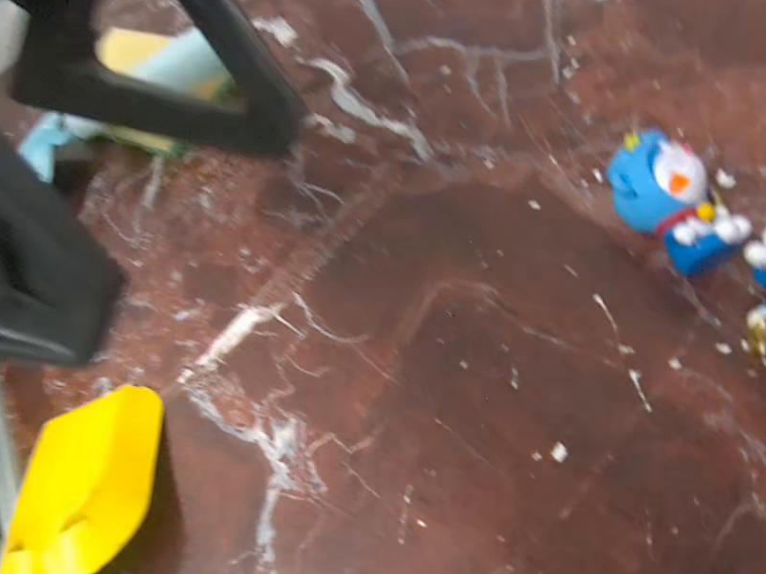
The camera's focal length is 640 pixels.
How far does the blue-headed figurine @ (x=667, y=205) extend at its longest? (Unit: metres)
0.05 m.
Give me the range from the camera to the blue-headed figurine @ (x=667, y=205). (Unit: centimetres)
21 cm.
